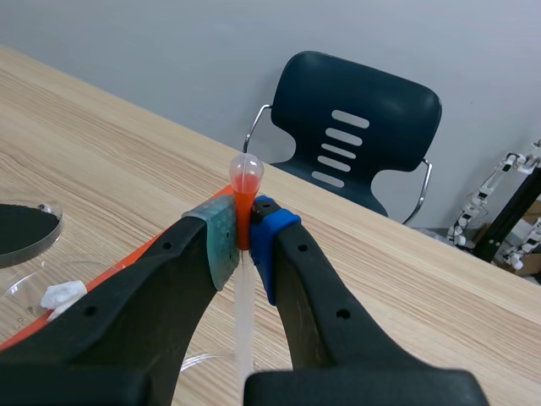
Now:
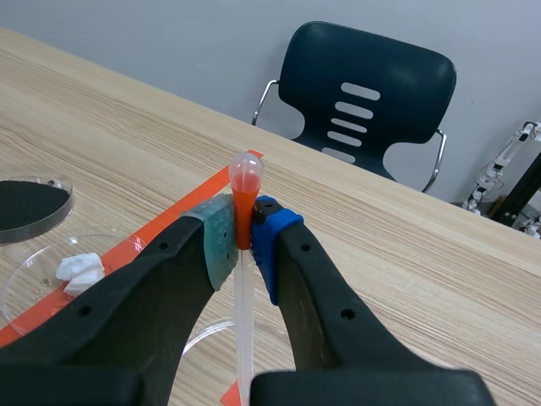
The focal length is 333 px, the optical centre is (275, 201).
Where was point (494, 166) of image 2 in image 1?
[479, 194]
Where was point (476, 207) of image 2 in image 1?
[461, 234]
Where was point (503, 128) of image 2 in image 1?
[487, 158]
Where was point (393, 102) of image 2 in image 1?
[381, 131]
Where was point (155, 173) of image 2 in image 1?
[145, 200]
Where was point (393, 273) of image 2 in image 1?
[372, 307]
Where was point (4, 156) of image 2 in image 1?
out of view
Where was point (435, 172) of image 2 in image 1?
[421, 200]
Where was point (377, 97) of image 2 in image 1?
[366, 125]
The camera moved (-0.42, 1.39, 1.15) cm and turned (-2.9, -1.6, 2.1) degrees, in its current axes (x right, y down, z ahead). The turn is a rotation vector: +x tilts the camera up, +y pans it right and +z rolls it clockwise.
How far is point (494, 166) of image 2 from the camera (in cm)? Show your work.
In image 1: (479, 194)
Lens distortion: small
Corrected for the turn = (479, 194) rotated by (2.9, 1.6, -2.1) degrees = (492, 169)
Shift in y = 169 − 166 = 3 px, too small to triangulate
Depth by eye ≈ 143.2 cm
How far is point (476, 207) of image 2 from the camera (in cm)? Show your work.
In image 1: (461, 234)
Lens distortion: small
Corrected for the turn = (461, 234) rotated by (2.9, 1.6, -2.1) degrees = (474, 210)
Shift in y = 210 − 207 = 3 px, too small to triangulate
Depth by eye ≈ 155.7 cm
